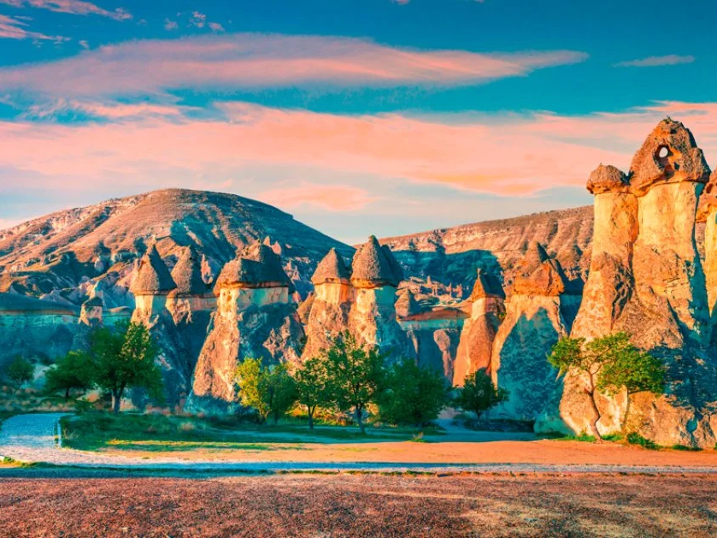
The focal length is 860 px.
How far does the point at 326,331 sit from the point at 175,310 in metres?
10.8

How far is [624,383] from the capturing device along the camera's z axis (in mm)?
24697

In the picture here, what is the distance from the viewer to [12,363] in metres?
48.6

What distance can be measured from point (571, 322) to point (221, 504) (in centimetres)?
3141

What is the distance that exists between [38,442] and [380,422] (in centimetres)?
1715

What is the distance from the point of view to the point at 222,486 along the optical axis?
503 inches

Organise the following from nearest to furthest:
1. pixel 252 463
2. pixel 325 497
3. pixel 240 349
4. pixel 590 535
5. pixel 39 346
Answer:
pixel 590 535
pixel 325 497
pixel 252 463
pixel 240 349
pixel 39 346

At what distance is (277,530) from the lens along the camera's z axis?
9.30m

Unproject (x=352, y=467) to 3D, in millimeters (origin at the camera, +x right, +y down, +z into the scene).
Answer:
(-131, 3732, 16242)

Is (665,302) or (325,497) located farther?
(665,302)

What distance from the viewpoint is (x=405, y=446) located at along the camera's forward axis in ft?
74.3

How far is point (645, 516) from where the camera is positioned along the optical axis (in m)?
11.3

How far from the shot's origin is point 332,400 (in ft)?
103

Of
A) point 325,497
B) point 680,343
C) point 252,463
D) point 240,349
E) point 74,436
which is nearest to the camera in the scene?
point 325,497

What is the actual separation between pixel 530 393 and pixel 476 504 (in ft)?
86.4

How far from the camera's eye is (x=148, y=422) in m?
25.0

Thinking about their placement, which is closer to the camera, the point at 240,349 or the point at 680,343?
the point at 680,343

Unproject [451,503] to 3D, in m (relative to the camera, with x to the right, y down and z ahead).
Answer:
(1.22, 3.11, 11.61)

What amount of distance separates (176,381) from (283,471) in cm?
2879

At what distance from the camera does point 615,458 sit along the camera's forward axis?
20.6 m

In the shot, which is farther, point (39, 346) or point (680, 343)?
point (39, 346)

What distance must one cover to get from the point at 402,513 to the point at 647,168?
20.6m

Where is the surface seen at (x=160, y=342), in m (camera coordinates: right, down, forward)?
(-10.19, 3.78, 43.38)
